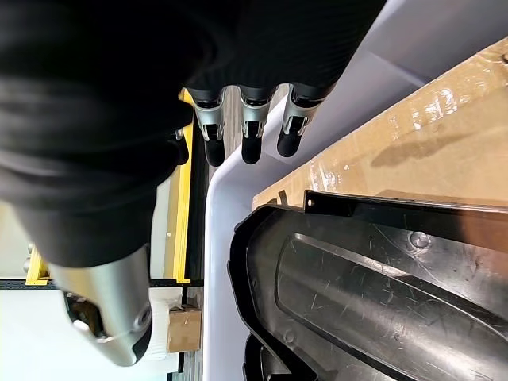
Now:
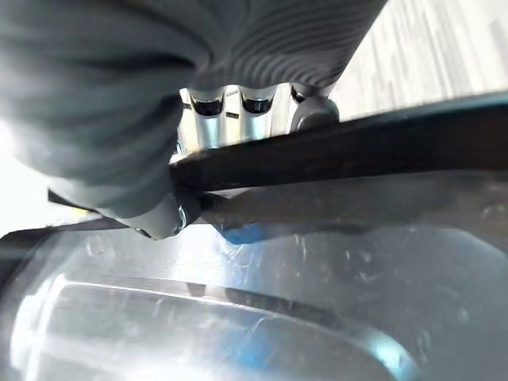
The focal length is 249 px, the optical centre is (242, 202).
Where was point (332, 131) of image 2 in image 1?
moved
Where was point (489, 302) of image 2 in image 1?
out of view
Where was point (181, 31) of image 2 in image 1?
on the gripper
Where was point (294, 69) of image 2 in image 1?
on the gripper
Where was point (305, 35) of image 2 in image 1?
on the gripper
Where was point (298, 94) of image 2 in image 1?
on the gripper
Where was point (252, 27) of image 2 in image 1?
on the gripper
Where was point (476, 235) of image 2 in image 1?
out of view
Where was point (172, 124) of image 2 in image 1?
on the gripper
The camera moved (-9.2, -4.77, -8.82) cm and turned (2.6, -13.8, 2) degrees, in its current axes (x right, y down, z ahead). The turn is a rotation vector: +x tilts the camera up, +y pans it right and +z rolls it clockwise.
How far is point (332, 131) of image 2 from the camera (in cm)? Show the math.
Same point in image 1: it moved, so can't triangulate
Depth ≈ 9.2 cm
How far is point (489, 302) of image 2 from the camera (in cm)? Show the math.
Same point in image 1: out of view, so can't triangulate
Depth ≈ 9.6 cm
